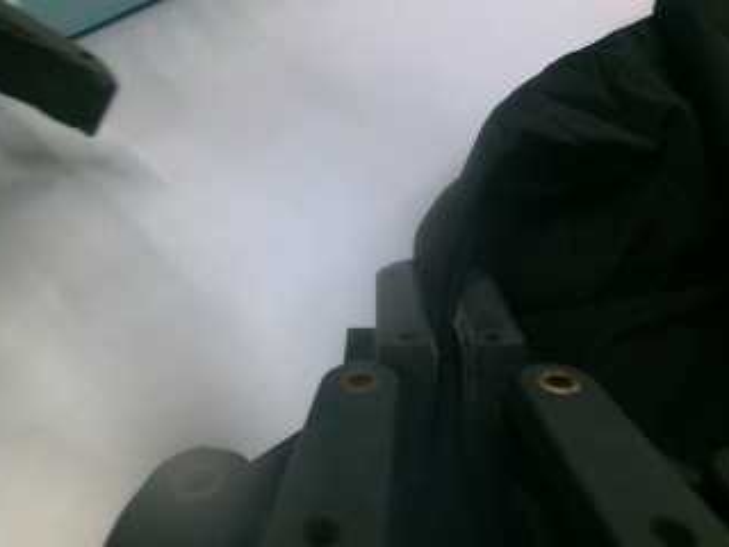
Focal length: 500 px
Comparing the spot at <324, 151> and the garment at pixel <641, 206>, the smaller distance from the camera belongs to the garment at pixel <641, 206>.
The camera is separated from the spot at <126, 178> by 0.167 m.
The distance separating the spot at <126, 178> and the garment at pixel <641, 206> is roughly 0.162 m.
